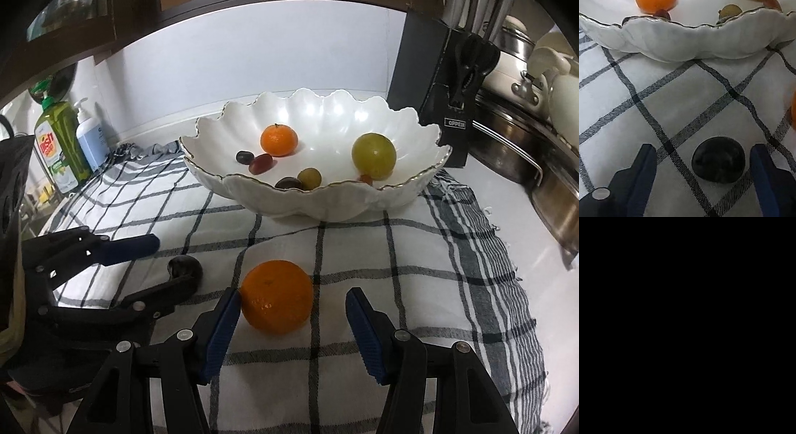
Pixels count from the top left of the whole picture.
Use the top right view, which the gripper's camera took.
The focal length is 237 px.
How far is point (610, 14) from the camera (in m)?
0.236
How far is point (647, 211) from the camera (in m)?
0.120
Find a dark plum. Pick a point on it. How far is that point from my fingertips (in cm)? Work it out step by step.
Where the fingertips would meet: pixel (703, 150), depth ≈ 13.1 cm
Dark plum: pixel (718, 164), depth ≈ 12.0 cm
Forward = object depth − fingertip depth = 12.0 − 13.1 = -1.1 cm
Right of the fingertips ≈ 0.8 cm
Down from the fingertips ≈ 0.5 cm
Straight-line distance = √(forward² + right² + down²) = √((-1.1)² + 0.8² + 0.5²) = 1.4 cm
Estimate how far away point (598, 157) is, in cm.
14.6
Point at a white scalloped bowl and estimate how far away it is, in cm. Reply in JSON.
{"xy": [706, 43], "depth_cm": 14.6}
